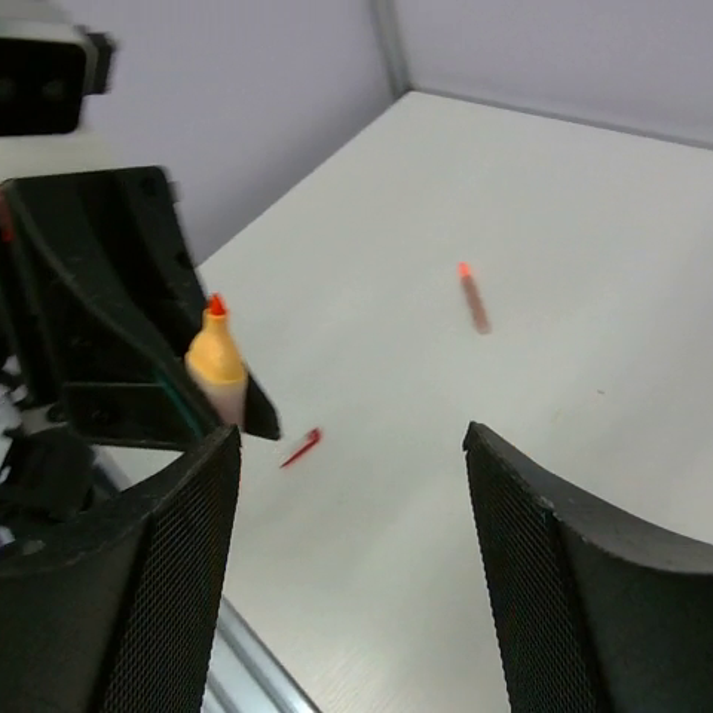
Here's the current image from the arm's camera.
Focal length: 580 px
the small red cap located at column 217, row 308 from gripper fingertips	0.06 m
